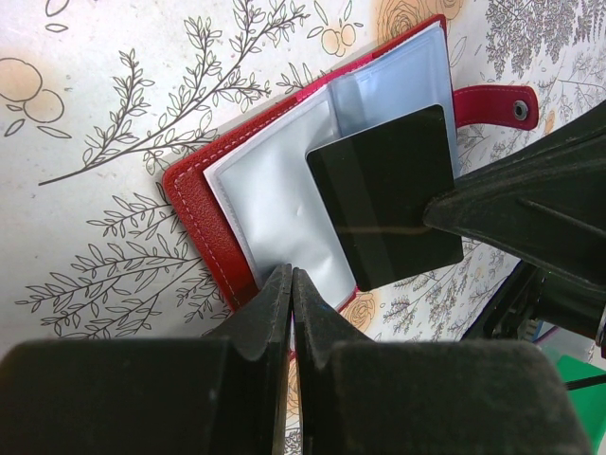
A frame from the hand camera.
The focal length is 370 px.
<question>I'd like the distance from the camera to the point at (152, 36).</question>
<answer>Looks like 10.4 cm.</answer>
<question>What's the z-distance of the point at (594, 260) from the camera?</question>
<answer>14.8 cm, roughly.</answer>
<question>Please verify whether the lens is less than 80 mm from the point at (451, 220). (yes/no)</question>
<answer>No</answer>
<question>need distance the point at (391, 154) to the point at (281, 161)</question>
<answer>4.5 cm or so.</answer>
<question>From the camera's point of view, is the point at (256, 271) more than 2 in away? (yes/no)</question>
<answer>Yes</answer>
